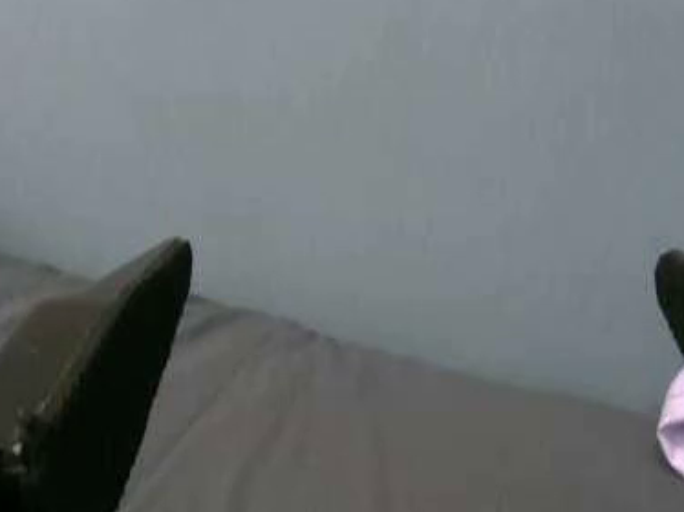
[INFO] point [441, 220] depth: 66 cm
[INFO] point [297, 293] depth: 75 cm
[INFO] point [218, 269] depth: 78 cm
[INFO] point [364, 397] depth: 59 cm
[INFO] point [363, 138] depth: 67 cm
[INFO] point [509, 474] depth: 50 cm
